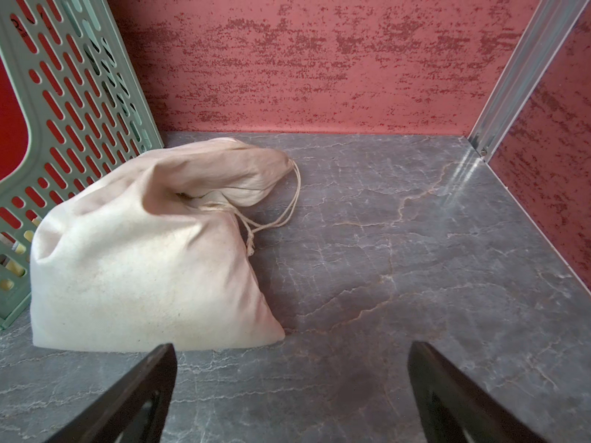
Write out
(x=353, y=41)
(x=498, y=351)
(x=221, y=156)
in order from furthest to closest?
(x=353, y=41) → (x=498, y=351) → (x=221, y=156)

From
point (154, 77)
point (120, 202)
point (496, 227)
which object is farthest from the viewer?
point (154, 77)

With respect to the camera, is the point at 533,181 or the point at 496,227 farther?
the point at 533,181

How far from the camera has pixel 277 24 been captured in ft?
1.10

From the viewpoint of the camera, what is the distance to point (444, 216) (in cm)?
29.7

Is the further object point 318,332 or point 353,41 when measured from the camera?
point 353,41

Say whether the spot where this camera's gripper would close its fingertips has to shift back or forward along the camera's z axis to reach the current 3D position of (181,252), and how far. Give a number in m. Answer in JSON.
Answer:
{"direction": "forward", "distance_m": 0.045}

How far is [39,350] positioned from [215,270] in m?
0.17

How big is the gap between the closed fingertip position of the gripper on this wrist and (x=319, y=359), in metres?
0.12

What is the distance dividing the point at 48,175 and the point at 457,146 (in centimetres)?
51.0

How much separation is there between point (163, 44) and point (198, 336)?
38.9 cm

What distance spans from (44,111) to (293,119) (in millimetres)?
319

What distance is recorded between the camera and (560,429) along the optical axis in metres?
0.17

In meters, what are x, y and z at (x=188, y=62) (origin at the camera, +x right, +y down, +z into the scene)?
(-0.163, -0.225, 0.370)

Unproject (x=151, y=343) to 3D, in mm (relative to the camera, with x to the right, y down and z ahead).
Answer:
(-92, 72, 157)

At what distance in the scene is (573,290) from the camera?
238 mm

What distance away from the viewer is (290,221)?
28.8 centimetres

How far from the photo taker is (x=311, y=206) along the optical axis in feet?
0.99

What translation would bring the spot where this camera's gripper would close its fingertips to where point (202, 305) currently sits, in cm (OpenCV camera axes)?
(-5.5, -0.1, 5.6)

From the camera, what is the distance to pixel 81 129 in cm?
24.7

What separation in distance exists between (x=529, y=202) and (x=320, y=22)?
0.38 m

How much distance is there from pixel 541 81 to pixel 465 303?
0.34m

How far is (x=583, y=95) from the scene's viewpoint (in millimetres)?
300

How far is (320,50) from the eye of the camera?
1.171 feet

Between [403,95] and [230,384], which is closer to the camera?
[230,384]

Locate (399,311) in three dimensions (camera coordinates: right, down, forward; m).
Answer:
(0.091, 0.073, 0.223)

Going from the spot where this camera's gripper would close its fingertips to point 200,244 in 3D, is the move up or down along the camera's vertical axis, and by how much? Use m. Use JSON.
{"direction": "up", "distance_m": 0.036}
